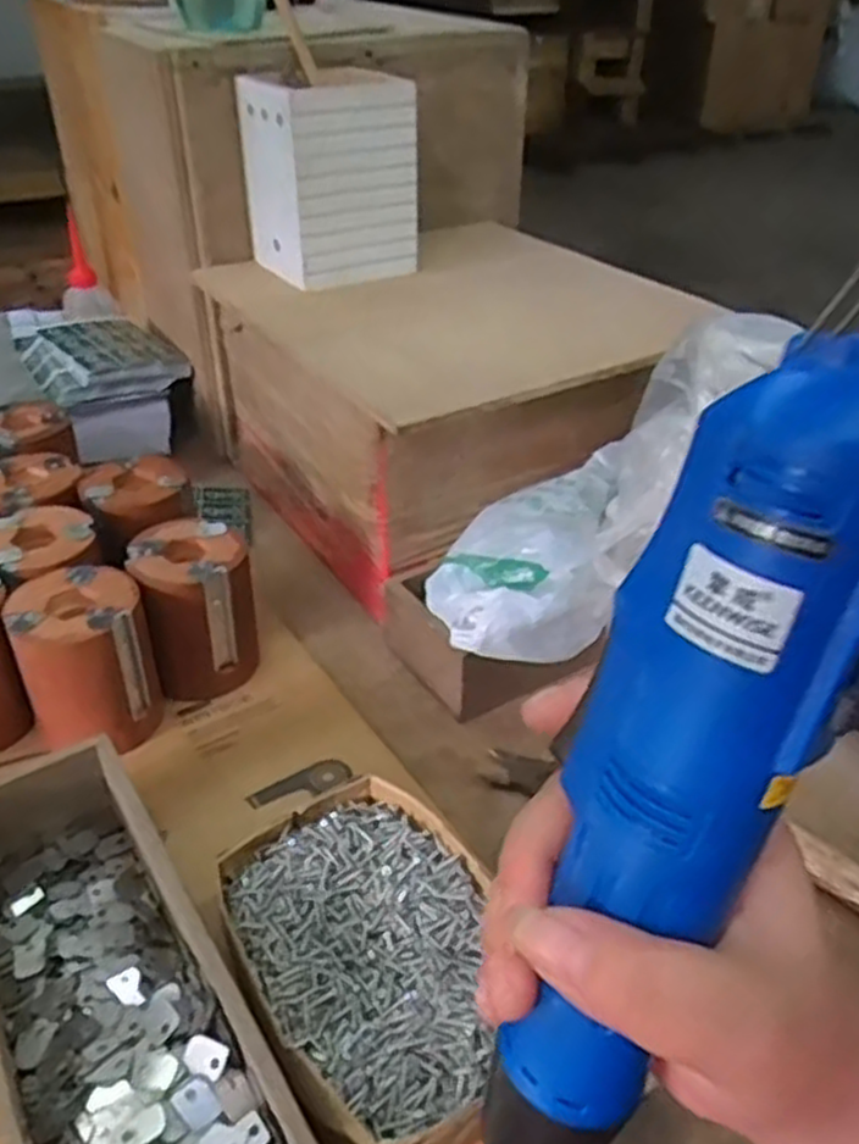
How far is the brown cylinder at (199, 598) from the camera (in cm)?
63.5
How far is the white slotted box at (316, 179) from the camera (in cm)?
75.4
